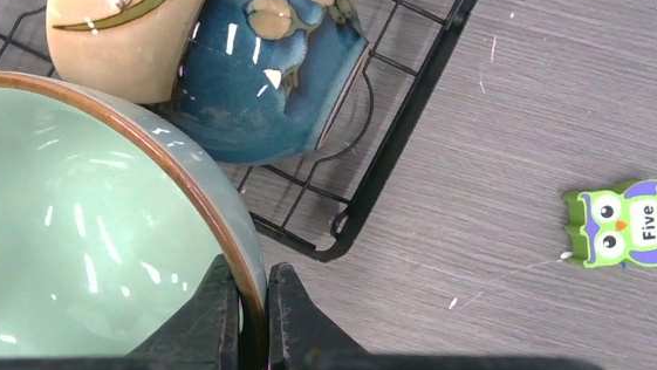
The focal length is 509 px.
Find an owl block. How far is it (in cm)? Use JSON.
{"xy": [628, 224], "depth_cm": 31.3}
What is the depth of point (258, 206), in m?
0.340
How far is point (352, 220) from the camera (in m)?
0.295
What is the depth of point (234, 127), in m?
0.229
